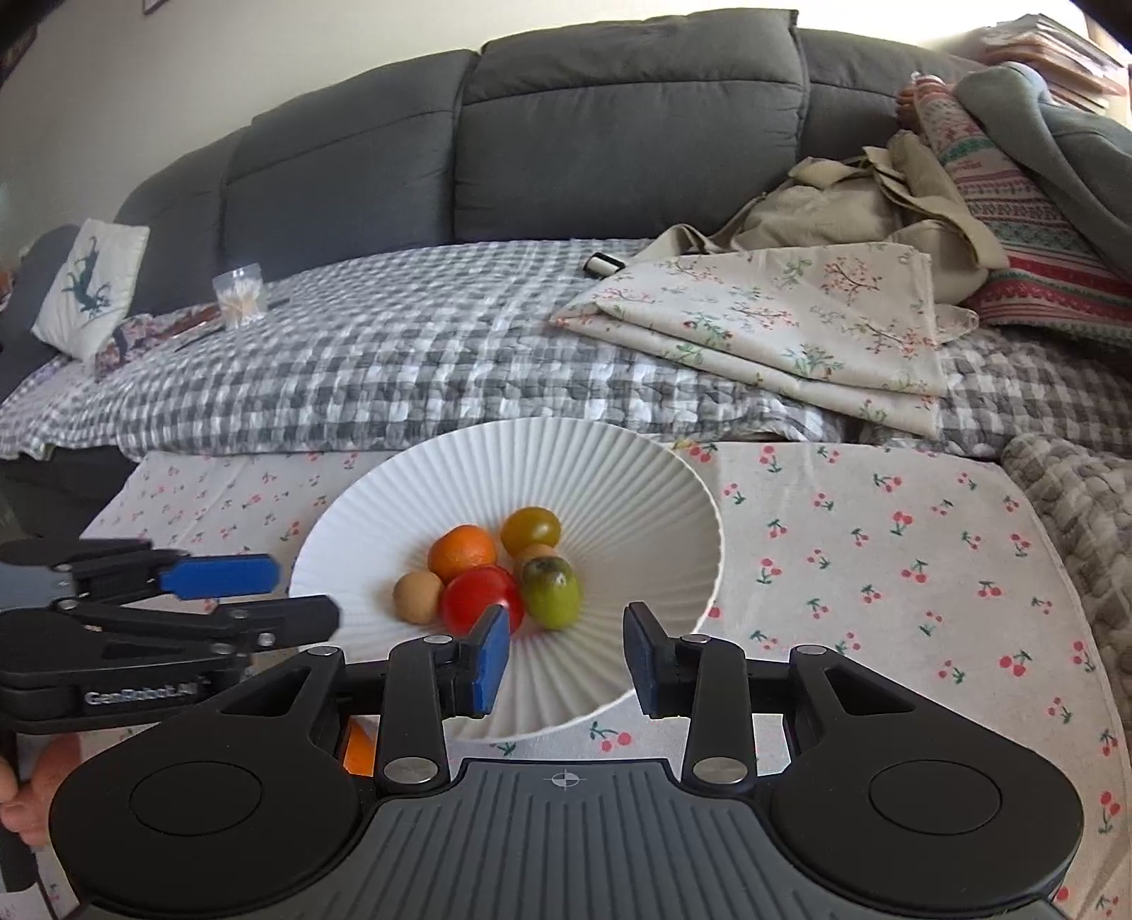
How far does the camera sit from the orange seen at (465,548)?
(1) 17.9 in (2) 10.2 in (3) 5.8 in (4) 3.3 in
(2)
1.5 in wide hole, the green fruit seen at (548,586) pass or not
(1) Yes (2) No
(1)
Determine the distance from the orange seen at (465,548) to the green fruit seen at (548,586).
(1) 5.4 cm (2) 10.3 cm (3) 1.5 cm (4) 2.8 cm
(1)
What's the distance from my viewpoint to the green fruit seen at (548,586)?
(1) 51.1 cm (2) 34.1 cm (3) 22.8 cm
(3)
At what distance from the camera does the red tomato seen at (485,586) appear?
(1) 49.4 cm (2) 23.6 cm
(2)
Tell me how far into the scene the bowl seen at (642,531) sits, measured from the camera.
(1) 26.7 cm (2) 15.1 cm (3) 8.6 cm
(1)
